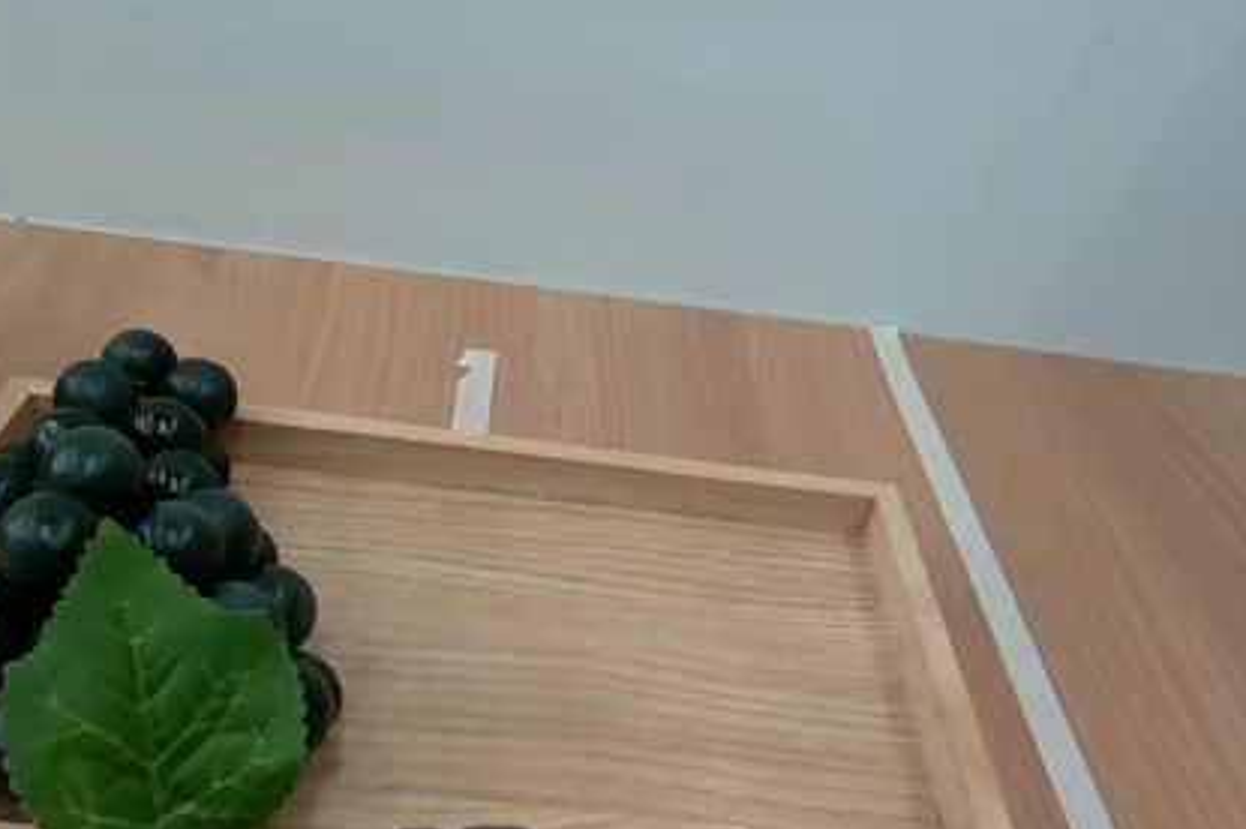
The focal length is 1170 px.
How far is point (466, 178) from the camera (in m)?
0.447
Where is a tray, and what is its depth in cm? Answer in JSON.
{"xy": [619, 656], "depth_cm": 29.7}
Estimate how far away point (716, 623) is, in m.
0.313
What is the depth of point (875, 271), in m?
0.470
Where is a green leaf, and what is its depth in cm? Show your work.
Location: (154, 704)
Opposite edges: (34, 650), (278, 808)
Size in pixels = √((278 - 34)² + (808 - 650)²) = 291 px
Real size ≈ 5.4 cm
Depth = focal length × real size / size in pixels = 1170 × 5.4 / 291 = 21.7 cm
